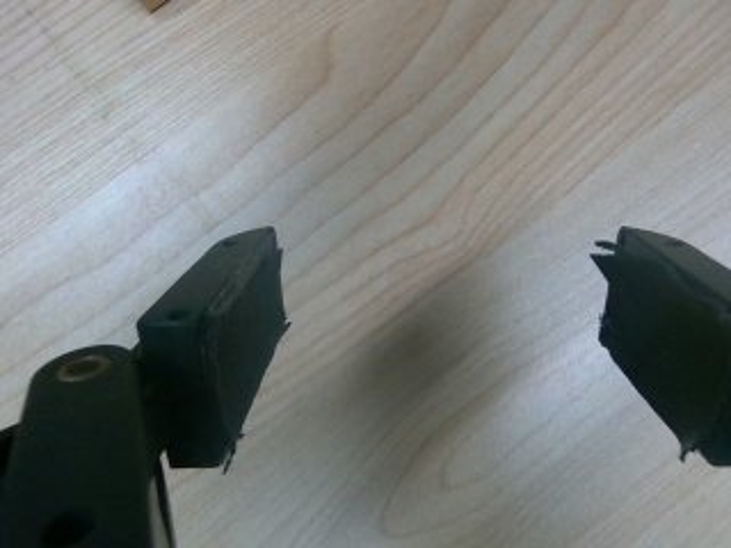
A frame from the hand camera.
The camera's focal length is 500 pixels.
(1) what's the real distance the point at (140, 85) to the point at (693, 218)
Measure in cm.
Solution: 17 cm.
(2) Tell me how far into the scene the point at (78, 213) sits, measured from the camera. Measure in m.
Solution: 0.16 m.
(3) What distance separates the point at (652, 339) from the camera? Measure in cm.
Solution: 9 cm.
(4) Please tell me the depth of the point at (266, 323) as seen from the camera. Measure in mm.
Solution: 100 mm.
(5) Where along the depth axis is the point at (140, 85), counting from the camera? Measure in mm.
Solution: 159 mm.
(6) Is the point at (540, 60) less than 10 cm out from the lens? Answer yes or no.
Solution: No.
